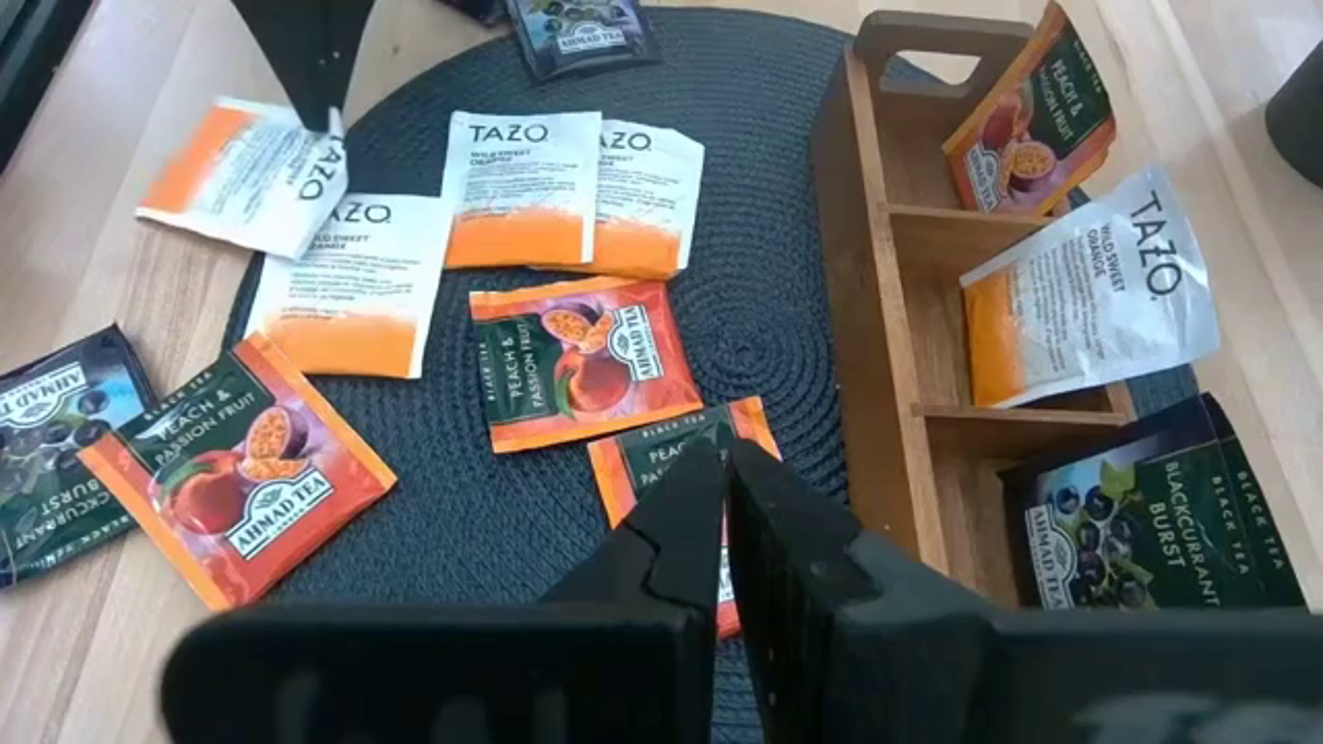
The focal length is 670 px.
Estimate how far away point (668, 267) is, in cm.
26.4
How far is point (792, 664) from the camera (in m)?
0.07
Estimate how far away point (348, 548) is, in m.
0.22
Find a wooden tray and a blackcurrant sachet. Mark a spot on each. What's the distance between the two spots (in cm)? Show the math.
Wooden tray: at (889, 311), depth ≈ 22.0 cm
Blackcurrant sachet: at (1148, 525), depth ≈ 18.2 cm
Offset across the image ≈ 8.5 cm
Depth offset = 22.0 - 18.2 = 3.8 cm
Distance = √(offset across the image² + depth offset²) = √(8.5² + 3.8²) = 9.3 cm
